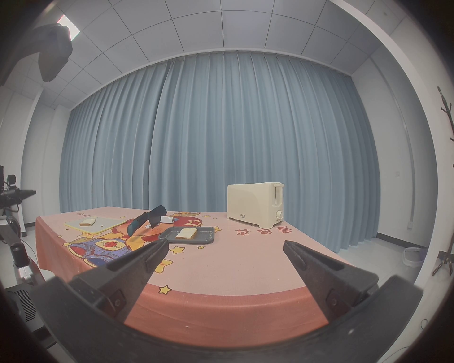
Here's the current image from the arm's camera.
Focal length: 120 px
Prompt: Next: the cream toaster seen at (257, 203) or the grey tray seen at (205, 233), which is closer to the camera?
Response: the grey tray

Prompt: Edge to edge, how wide is the cream toaster seen at (257, 203) (cm)? Don't use digits.
Response: fifteen centimetres

Prompt: What would a ruler say the cream toaster seen at (257, 203) is, lengthwise (cm)? Don't use digits.
Response: twenty-three centimetres

